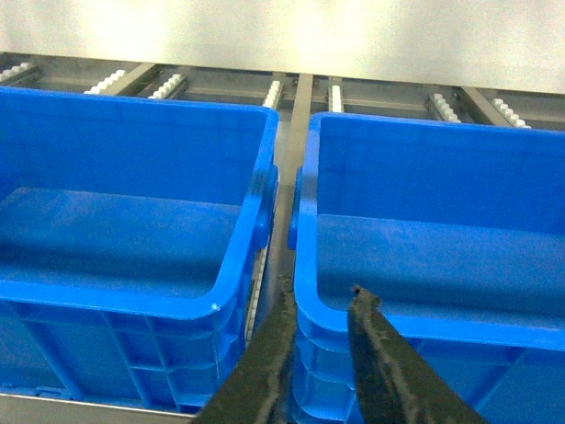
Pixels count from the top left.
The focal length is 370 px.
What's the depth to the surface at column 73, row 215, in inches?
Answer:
~21.0 in
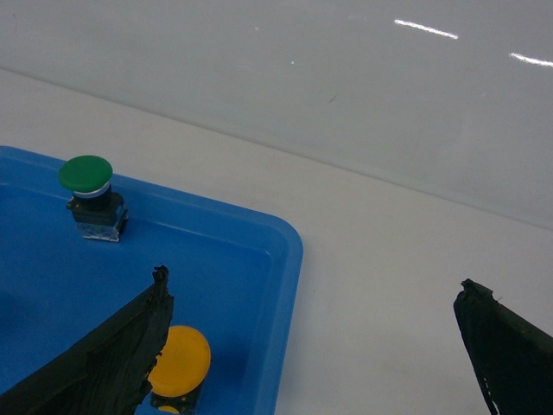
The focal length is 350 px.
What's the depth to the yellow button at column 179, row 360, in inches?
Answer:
~7.5 in
